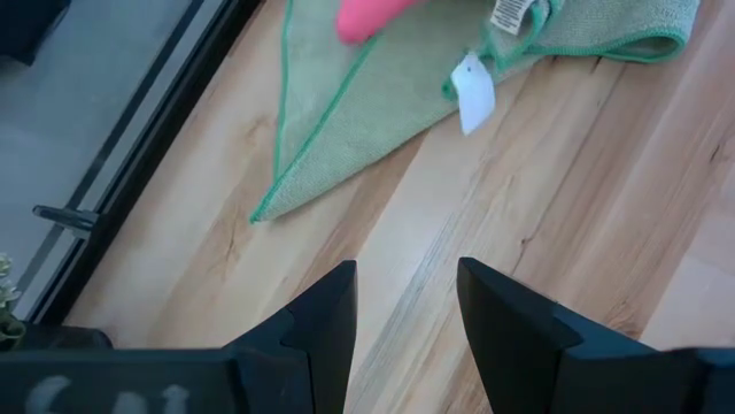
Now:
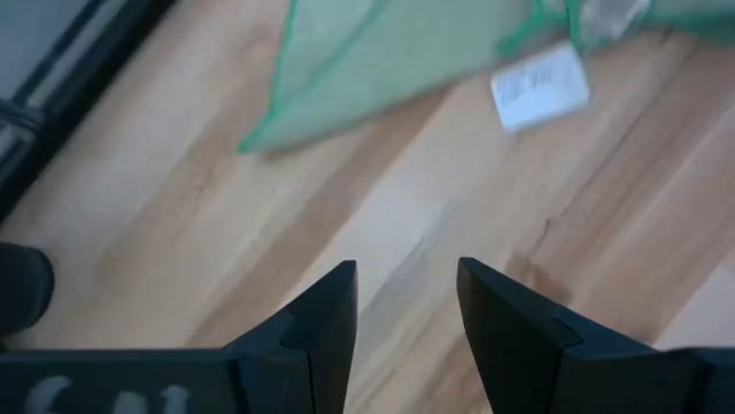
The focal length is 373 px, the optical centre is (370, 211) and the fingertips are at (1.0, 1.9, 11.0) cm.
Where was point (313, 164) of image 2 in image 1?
[317, 220]
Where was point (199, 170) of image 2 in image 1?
[223, 243]
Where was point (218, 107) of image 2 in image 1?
[232, 187]
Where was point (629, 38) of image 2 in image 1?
[564, 70]
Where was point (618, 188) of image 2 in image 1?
[581, 199]
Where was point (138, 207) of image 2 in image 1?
[174, 282]
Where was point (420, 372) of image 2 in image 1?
[433, 392]
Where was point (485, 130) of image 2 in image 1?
[459, 165]
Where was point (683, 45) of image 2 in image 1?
[612, 70]
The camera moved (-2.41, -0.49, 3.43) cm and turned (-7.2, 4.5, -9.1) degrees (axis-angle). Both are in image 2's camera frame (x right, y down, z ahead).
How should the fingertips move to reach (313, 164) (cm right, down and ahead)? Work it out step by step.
In image 1: (317, 220)
Lens distortion: small
Corrected for the turn = (317, 220) rotated by (7.2, -4.5, 9.1) degrees = (289, 162)
Disparity in x = 289 − 313 = -24 px
Pixels from centre = 289 − 370 = -81 px
Depth = (focal length × move right − pixels from centre × move ahead) / disparity = (373 × (-2.41) − (-81) × 3.43) / (-24) = (-898.93 − (-277.83)) / (-24) = -621.1 / (-24) = 25.9 cm
Right of the camera = (x − centre x) × depth / focal length = (313 − 370) × 25.9 / 373 = -4.0 cm
Down from the camera = (y − centre y) × depth / focal length = (164 − 211) × 25.9 / 373 = -3.3 cm
From the fingertips = (right, down, depth) − fingertips = (-4.0, -3.3, 25.9) − (1.0, 1.9, 11.0) = (-5.0, -5.2, 14.9) cm
Would closing now pinch that exact spot? no
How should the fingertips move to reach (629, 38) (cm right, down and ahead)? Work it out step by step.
In image 1: (564, 70)
Lens distortion: small
Corrected for the turn = (564, 70) rotated by (7.2, -4.5, 9.1) degrees = (560, 52)
Disparity in x = 560 − 629 = -69 px
Pixels from centre = 560 − 370 = 190 px
Depth = (focal length × move right − pixels from centre × move ahead) / disparity = (373 × (-2.41) − 190 × 3.43) / (-69) = (-898.93 − 651.7) / (-69) = -1550.63 / (-69) = 22.5 cm
Right of the camera ≈ 15.8 cm
Down from the camera ≈ -10.6 cm
From the fingertips = (right, down, depth) − fingertips = (15.8, -10.6, 22.5) − (1.0, 1.9, 11.0) = (14.8, -12.5, 11.5) cm
Would closing now pinch that exact spot? no
